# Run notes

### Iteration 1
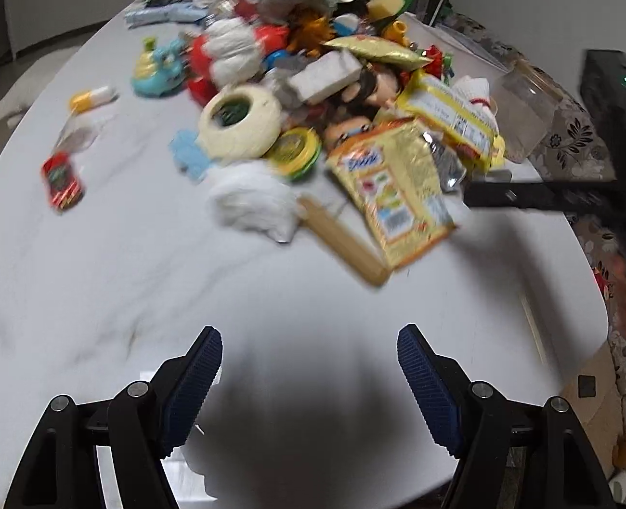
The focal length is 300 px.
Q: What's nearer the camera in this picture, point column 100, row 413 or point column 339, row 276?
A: Point column 100, row 413.
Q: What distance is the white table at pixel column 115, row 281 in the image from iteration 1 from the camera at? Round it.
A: 17 centimeters.
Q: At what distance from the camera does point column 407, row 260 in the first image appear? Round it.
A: 23 centimeters.

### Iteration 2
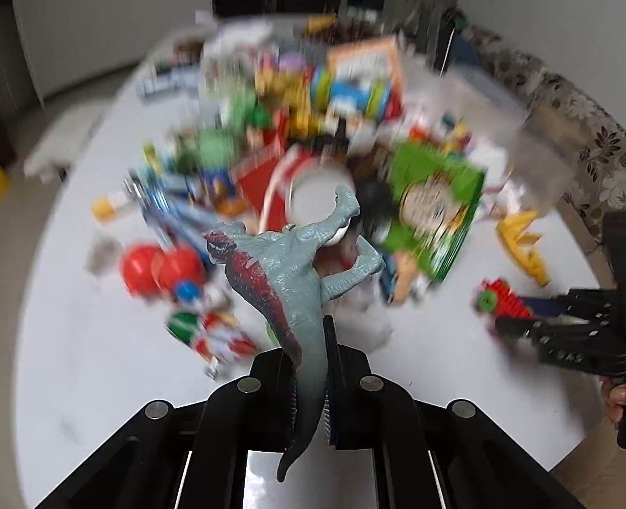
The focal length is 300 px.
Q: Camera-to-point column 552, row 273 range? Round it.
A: 32 centimeters.
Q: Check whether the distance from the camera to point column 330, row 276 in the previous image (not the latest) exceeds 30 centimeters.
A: No.
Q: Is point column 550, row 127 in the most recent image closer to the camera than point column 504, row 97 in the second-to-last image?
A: Yes.
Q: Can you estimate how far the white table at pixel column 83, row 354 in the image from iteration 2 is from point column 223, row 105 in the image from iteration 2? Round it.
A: 33 centimeters.
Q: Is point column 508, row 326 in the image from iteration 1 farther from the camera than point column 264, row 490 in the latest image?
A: Yes.
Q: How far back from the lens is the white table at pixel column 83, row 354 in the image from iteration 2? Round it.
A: 21 centimeters.
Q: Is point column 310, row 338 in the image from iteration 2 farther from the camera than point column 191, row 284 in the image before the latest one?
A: No.
